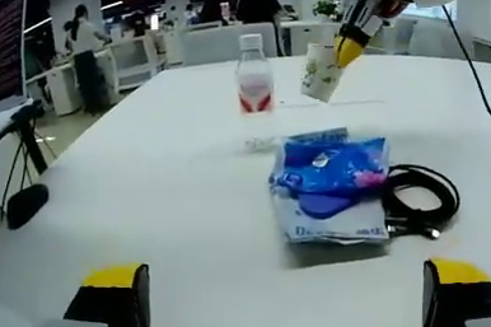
### Let's figure out how wide the paper cup @ x=322, y=73 is. Reply in plain English.
The true width of the paper cup @ x=322, y=73 is 2.2 inches.

### Quick one: depth of the paper cup @ x=322, y=73? Reply in plain English.
Along the camera's viewing axis, the paper cup @ x=322, y=73 is 15.5 inches out.

### Tell me the actual length of the paper cup @ x=322, y=73. Reply in plain English.
The real-world length of the paper cup @ x=322, y=73 comes to approximately 3.3 inches.

